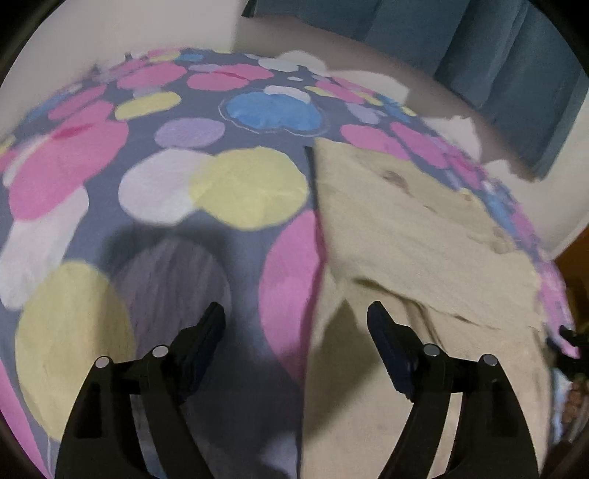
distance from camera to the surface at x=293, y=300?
0.125 m

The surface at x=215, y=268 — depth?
0.123 m

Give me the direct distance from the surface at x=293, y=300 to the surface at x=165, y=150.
0.174 m

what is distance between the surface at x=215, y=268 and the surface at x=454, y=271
0.211 m

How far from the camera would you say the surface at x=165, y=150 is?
0.170 m

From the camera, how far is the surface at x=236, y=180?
0.169 m

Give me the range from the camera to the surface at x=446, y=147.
0.462 m

